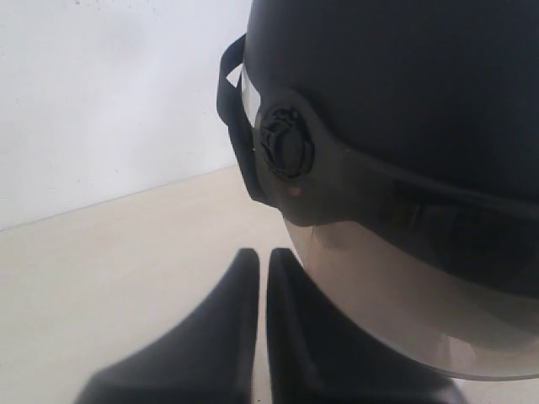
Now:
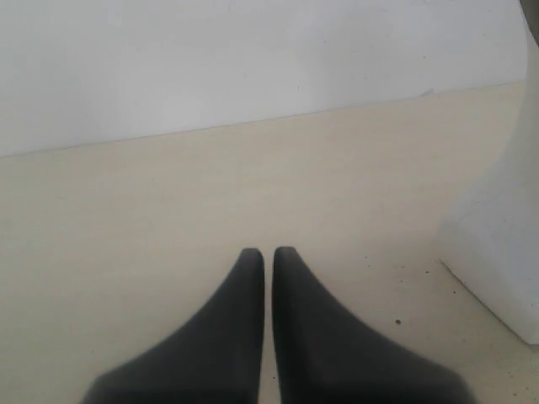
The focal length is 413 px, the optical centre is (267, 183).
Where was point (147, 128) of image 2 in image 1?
out of view
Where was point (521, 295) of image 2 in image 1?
out of view
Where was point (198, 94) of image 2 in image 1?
out of view
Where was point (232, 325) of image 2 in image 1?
on the gripper
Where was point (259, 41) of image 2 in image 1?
[53, 136]
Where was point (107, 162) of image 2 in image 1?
out of view
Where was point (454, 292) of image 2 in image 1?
out of view
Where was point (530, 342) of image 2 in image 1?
out of view
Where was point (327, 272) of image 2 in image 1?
out of view
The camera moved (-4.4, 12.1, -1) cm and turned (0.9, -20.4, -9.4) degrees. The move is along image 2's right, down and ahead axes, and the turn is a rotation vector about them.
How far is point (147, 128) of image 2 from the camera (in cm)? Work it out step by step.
In image 1: out of view, so can't triangulate
Depth by eye ≈ 62.0 cm
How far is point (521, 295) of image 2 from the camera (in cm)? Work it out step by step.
In image 1: out of view, so can't triangulate
Depth by eye ≈ 26.0 cm
